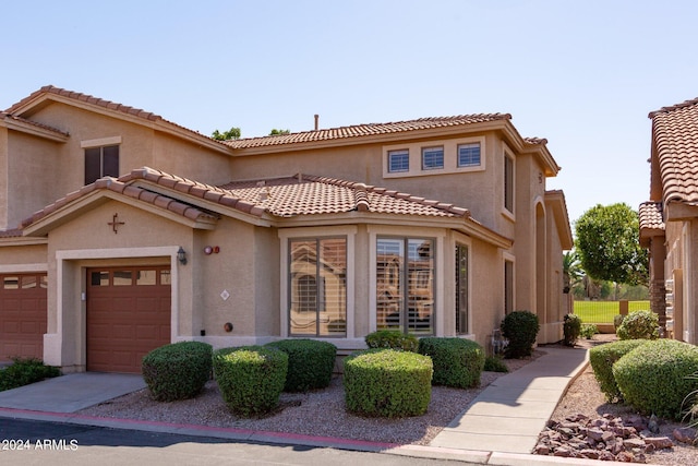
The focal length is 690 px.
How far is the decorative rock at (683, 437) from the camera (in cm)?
892.2
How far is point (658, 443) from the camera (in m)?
8.711
